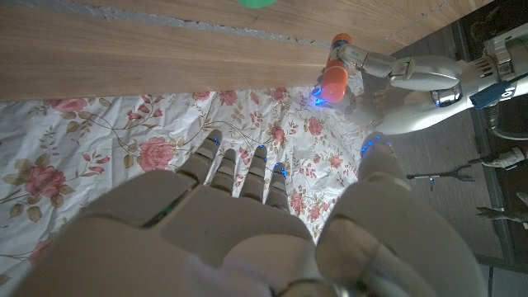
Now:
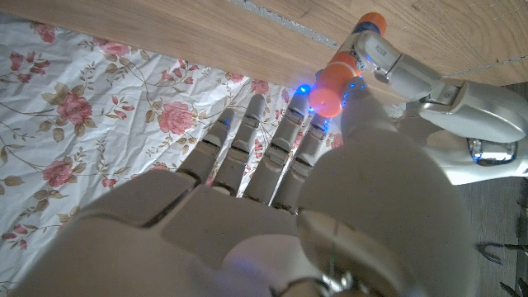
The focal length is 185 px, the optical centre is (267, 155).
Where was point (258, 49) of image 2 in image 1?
[219, 63]
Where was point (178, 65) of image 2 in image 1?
[142, 101]
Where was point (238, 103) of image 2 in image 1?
[212, 119]
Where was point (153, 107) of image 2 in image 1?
[129, 151]
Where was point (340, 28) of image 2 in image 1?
[290, 23]
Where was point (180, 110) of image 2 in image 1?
[157, 145]
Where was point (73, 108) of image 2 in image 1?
[42, 181]
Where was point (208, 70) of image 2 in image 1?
[173, 97]
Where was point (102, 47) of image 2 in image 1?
[56, 108]
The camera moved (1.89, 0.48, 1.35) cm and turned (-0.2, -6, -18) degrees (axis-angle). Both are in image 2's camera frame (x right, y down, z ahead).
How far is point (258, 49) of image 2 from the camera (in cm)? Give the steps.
Same point in image 1: (219, 63)
Lens distortion: small, but non-square pixels can throw off triangulation
Depth: about 42.0 cm
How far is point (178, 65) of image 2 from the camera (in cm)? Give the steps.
Same point in image 1: (142, 101)
Lens distortion: small, but non-square pixels can throw off triangulation
Depth: about 48.3 cm
